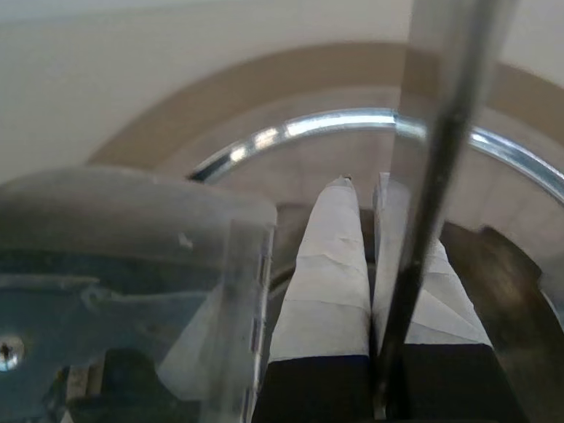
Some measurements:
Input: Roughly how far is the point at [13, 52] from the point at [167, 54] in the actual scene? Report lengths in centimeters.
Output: Straight line: 8.0 cm.
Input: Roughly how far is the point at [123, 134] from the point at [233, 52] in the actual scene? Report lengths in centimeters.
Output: Straight line: 6.7 cm.
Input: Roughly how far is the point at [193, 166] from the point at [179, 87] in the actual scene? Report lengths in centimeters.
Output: Straight line: 4.8 cm.
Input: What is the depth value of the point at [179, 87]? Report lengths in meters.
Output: Roughly 0.235 m from the viewpoint.
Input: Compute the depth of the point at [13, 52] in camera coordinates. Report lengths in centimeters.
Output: The depth is 25.4 cm.
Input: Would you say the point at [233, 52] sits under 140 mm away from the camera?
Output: nope
